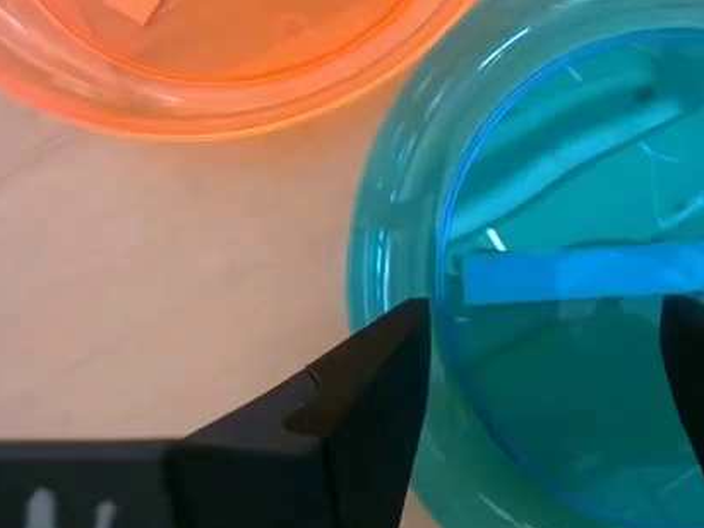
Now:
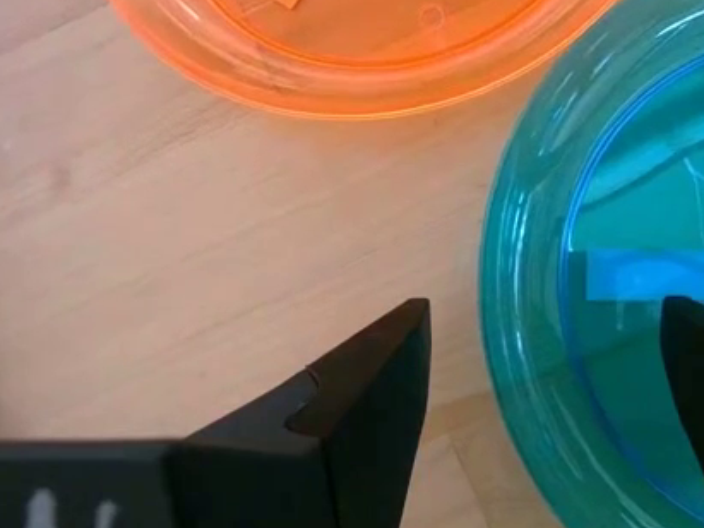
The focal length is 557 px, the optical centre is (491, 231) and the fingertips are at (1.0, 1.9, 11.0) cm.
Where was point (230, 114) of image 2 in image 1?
[83, 139]
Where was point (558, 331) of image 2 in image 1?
[435, 338]
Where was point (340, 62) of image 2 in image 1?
[198, 79]
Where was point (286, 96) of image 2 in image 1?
[140, 119]
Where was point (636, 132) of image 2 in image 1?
[509, 134]
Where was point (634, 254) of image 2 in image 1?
[509, 257]
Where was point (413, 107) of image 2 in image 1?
[276, 121]
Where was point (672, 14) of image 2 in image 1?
[529, 15]
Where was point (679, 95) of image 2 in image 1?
[548, 95]
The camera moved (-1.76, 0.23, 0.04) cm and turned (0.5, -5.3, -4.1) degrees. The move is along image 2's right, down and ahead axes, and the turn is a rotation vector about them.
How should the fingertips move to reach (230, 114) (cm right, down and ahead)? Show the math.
Same point in image 1: (83, 139)
Lens distortion: small
Corrected for the turn = (83, 139) rotated by (-0.5, 5.3, 4.1) degrees = (165, 124)
Parallax in x = 165 - 230 = -65 px
Pixels from centre = 165 - 491 = -326 px
Depth = (focal length * move right - pixels from centre * move ahead) / parallax = (557 * (-1.76) - (-326) * 0.04) / (-65) = (-980.32 - (-13.04)) / (-65) = -967.28 / (-65) = 14.9 cm
Right of the camera = (x - centre x) * depth / focal length = (230 - 491) * 14.9 / 557 = -7.0 cm
Down from the camera = (y - centre y) * depth / focal length = (114 - 231) * 14.9 / 557 = -3.1 cm
Offset = (right, down, depth) - fingertips = (-7.0, -3.1, 14.9) - (1.0, 1.9, 11.0) = (-8.0, -5.0, 3.9) cm
Between the fingers? no
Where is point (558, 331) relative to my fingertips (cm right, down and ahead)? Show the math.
Same point in image 1: (435, 338)
Lens distortion: small
Corrected for the turn = (435, 338) rotated by (-0.5, 5.3, 4.1) degrees = (479, 340)
Parallax in x = 479 - 558 = -79 px
Pixels from centre = 479 - 491 = -12 px
Depth = (focal length * move right - pixels from centre * move ahead) / parallax = (557 * (-1.76) - (-12) * 0.04) / (-79) = (-980.32 - (-0.48)) / (-79) = -979.84 / (-79) = 12.4 cm
Right of the camera = (x - centre x) * depth / focal length = (558 - 491) * 12.4 / 557 = 1.5 cm
Down from the camera = (y - centre y) * depth / focal length = (331 - 231) * 12.4 / 557 = 2.2 cm
Offset = (right, down, depth) - fingertips = (1.5, 2.2, 12.4) - (1.0, 1.9, 11.0) = (0.5, 0.3, 1.4) cm
Between the fingers? maybe
